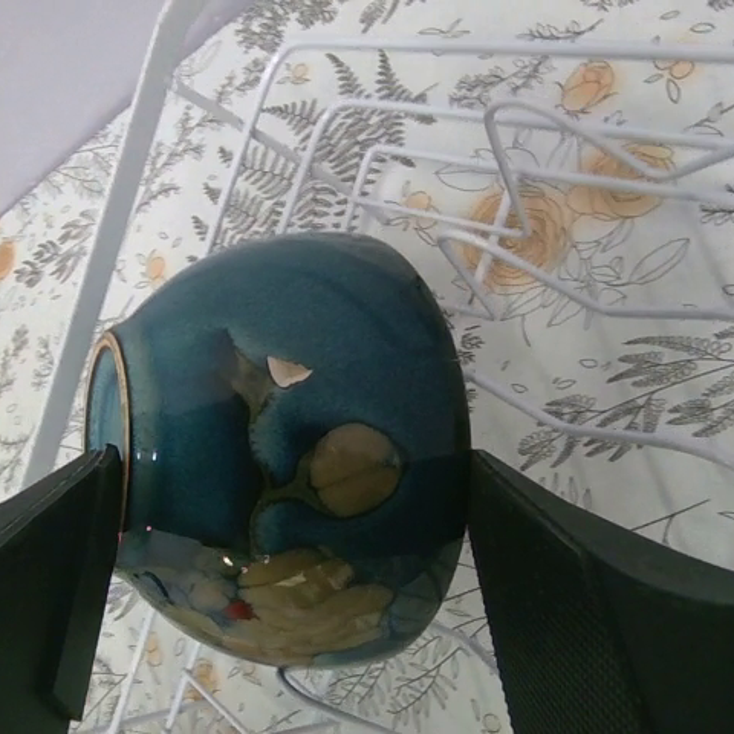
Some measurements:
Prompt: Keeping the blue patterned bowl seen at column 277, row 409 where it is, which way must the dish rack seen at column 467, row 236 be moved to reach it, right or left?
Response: left

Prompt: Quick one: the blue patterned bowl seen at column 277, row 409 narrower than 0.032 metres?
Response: Nope.

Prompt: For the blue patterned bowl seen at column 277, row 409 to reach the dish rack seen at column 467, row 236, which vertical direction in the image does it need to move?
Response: up

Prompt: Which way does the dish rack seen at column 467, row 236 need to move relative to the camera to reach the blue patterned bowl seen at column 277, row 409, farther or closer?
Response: closer

